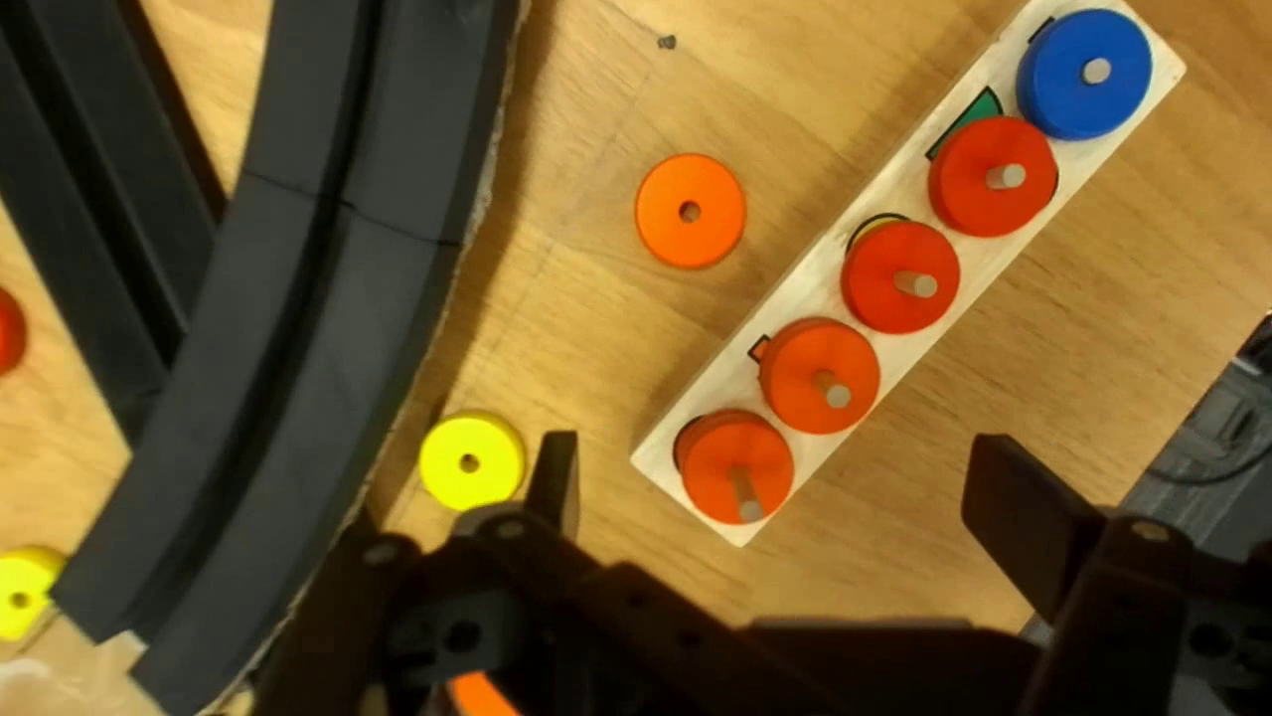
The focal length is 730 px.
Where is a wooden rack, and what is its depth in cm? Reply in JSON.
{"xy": [814, 288], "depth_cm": 24.4}
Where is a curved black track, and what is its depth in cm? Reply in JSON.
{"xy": [397, 200], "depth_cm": 20.5}
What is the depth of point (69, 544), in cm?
27.9
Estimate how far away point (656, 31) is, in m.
0.241
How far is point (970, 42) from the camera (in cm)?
24.0
